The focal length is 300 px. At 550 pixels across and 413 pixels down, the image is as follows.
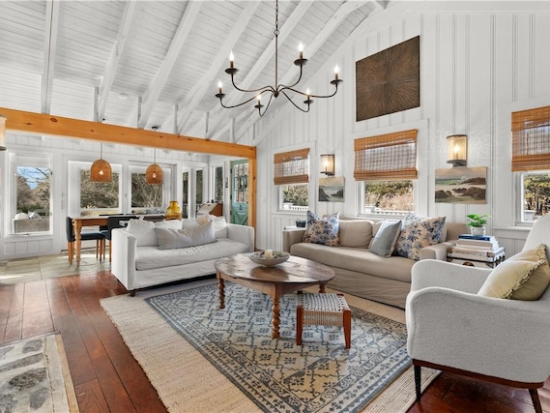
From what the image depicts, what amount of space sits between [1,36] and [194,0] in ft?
7.42

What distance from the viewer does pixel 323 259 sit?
388cm

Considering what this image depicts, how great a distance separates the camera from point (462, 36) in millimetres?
3648

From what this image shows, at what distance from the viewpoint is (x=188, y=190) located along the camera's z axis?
27.6 ft

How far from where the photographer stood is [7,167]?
5677mm

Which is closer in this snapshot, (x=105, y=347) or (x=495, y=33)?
(x=105, y=347)

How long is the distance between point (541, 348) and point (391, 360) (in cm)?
90

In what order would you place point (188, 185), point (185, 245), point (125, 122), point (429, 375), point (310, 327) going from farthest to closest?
point (188, 185) > point (125, 122) > point (185, 245) > point (310, 327) > point (429, 375)

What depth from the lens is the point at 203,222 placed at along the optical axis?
175 inches

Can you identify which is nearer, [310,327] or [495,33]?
[310,327]

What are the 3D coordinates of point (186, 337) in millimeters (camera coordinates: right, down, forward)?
(-718, 1051, 2431)

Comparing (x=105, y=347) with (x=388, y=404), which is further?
(x=105, y=347)

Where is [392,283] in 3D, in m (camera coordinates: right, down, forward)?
(1.22, 0.80, 3.18)

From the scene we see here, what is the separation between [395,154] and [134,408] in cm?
399

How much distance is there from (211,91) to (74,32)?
7.03ft

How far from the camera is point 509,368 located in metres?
1.52

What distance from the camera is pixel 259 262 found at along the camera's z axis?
286 cm

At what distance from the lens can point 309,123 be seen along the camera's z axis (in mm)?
5378

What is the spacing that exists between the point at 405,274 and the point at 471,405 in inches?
57.9

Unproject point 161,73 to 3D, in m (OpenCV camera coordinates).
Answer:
(-1.58, -1.84, 4.19)

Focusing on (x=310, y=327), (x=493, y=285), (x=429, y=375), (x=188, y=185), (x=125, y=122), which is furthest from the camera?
(x=188, y=185)

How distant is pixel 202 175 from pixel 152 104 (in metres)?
4.00

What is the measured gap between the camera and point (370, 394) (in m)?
1.76
